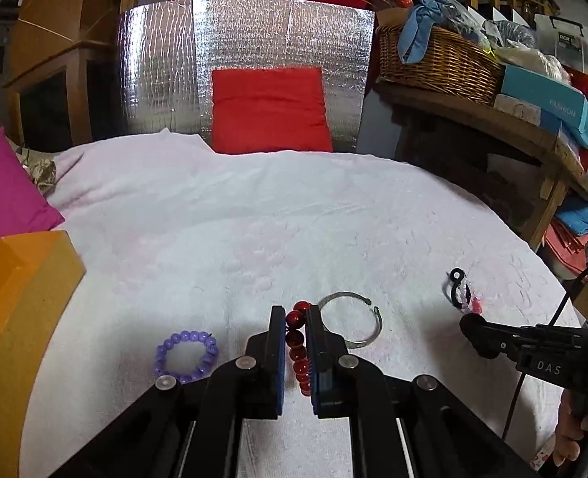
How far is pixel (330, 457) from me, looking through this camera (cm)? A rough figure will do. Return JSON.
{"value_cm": 13}

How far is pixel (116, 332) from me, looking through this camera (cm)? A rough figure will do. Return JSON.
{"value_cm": 19}

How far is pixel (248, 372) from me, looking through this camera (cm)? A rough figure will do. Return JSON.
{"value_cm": 7}

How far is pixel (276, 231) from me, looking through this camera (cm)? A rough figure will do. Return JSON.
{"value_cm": 34}

